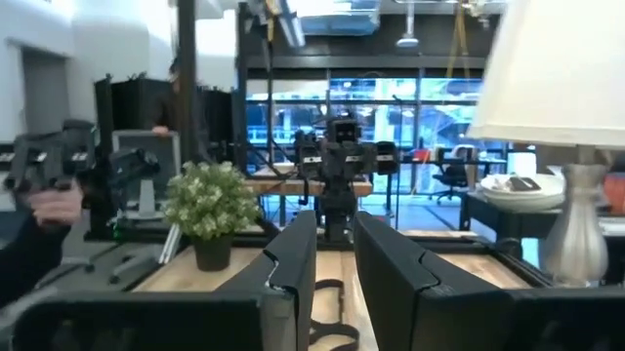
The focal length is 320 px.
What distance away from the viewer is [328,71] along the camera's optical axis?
4400 millimetres

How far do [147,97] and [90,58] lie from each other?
2.915 ft

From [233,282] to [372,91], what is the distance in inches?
181.82

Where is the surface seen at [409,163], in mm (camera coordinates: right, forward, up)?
(1326, 4269, 138)

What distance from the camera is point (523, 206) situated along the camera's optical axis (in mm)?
1213

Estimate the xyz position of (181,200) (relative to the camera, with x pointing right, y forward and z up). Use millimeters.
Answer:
(-241, 590, -50)

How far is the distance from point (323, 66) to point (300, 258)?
4.556 metres

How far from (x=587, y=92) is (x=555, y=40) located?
7.1 centimetres

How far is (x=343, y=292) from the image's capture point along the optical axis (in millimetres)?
560

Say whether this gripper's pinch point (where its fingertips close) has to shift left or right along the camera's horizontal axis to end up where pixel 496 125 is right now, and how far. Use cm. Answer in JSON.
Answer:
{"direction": "right", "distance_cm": 19.7}

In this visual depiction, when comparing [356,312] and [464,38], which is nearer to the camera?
[356,312]

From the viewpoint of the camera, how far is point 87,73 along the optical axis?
357.7 centimetres

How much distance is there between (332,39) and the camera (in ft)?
14.241

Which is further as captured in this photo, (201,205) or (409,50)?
(409,50)

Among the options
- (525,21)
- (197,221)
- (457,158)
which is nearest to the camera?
(525,21)

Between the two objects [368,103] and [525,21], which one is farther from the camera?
[368,103]

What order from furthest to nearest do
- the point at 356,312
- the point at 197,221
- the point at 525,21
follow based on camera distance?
the point at 197,221, the point at 356,312, the point at 525,21

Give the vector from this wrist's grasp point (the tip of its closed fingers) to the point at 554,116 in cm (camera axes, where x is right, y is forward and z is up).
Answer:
(22.3, 19.3, 7.3)

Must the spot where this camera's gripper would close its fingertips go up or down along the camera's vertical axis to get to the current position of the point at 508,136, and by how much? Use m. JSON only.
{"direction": "up", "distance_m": 0.059}

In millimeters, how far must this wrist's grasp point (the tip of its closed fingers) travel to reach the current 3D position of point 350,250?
677

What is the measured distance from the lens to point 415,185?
4.291m

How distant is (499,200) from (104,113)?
3898 millimetres

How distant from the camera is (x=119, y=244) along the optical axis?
0.814m

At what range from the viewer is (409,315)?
6.6 cm

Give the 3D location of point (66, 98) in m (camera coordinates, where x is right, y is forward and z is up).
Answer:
(-2.793, 3.603, 0.855)

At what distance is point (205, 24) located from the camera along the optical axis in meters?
3.653

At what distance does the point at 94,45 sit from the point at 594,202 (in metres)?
4.471
